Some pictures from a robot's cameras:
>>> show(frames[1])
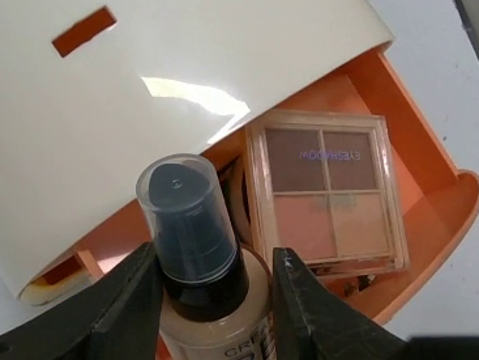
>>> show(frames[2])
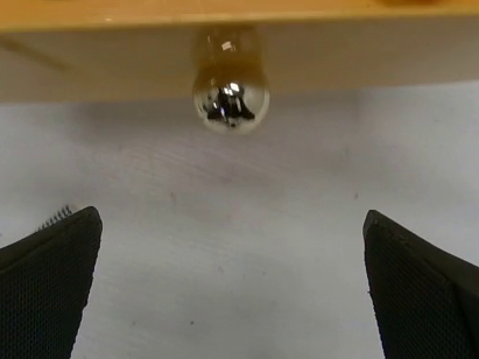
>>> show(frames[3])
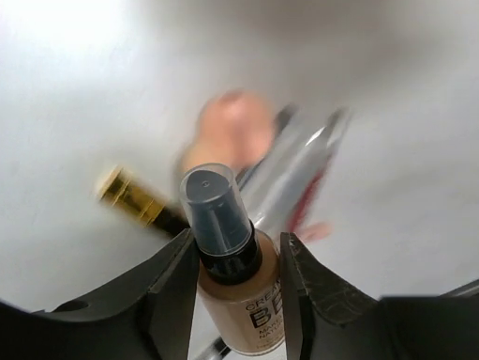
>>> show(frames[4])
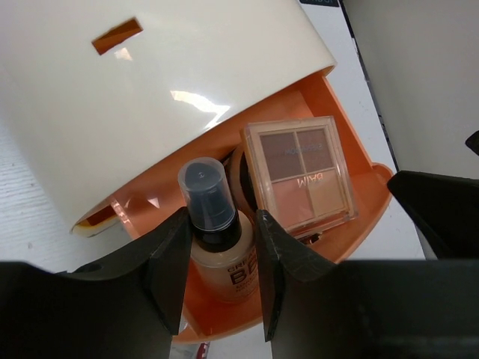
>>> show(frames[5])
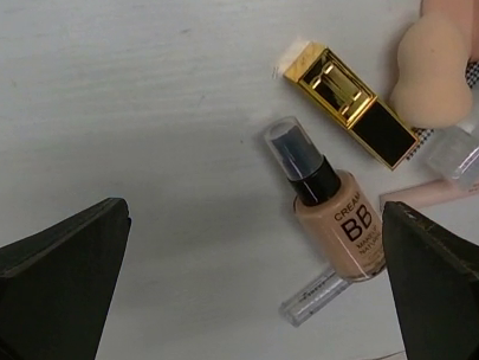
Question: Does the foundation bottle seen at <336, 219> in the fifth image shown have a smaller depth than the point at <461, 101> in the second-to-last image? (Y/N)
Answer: Y

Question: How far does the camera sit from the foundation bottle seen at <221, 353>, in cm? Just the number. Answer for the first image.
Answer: 13.0

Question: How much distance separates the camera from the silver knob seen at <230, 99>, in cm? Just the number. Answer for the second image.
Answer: 12.8

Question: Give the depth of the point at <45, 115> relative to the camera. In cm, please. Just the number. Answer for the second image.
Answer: 26.6

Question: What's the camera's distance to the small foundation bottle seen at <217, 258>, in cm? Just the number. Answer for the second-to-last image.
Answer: 13.2

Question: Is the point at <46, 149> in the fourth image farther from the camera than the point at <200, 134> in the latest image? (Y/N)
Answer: N

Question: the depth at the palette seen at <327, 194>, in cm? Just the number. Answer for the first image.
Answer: 20.7

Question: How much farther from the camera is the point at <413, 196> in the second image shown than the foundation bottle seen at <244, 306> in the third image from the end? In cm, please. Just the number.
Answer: 14.7

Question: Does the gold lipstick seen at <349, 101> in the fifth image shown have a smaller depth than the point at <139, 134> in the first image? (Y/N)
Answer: N

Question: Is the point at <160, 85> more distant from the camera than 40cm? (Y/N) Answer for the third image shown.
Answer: N

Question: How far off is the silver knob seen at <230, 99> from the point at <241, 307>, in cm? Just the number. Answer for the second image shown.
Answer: 17.2

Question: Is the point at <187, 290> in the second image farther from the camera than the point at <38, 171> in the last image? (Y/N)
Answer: Y

